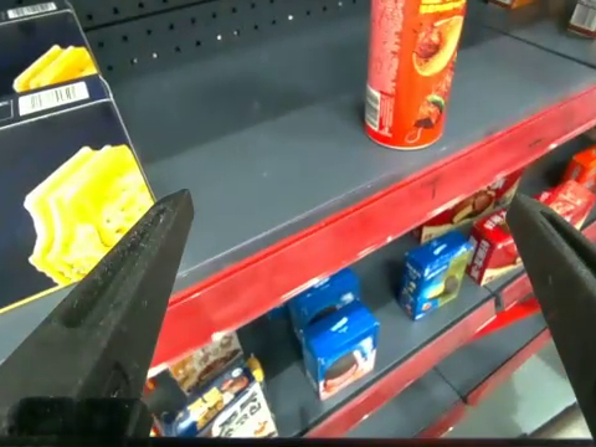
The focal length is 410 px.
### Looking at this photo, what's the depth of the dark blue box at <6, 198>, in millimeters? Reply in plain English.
The dark blue box at <6, 198> has a depth from the camera of 195 millimeters.

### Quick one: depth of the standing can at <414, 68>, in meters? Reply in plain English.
The standing can at <414, 68> sits 0.282 meters from the camera.

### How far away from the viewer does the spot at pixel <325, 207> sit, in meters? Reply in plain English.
From where the picture was taken, the spot at pixel <325, 207> is about 0.283 meters away.

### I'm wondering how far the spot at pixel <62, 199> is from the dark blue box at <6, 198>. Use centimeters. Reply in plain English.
The distance from the dark blue box at <6, 198> to the spot at pixel <62, 199> is 2.2 centimeters.

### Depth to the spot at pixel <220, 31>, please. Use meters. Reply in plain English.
The range from the camera to the spot at pixel <220, 31> is 0.461 meters.

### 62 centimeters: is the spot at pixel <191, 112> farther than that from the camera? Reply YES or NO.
NO

